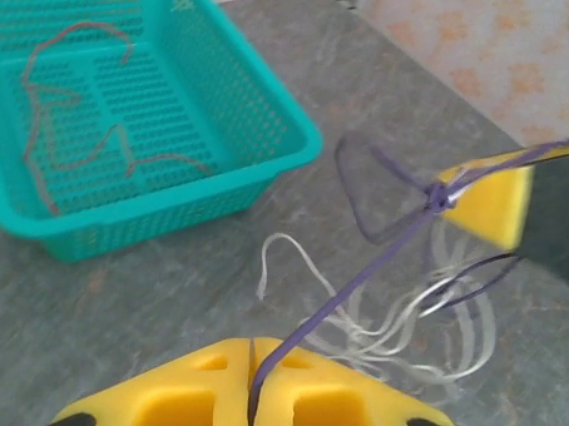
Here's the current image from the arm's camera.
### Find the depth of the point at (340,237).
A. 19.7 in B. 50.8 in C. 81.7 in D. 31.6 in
A.

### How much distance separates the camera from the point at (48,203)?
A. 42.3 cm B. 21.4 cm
A.

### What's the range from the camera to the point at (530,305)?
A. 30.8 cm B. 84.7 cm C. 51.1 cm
C.

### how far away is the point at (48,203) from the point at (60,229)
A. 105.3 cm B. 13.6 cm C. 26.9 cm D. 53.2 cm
B.

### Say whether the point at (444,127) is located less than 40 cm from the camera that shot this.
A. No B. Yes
A.

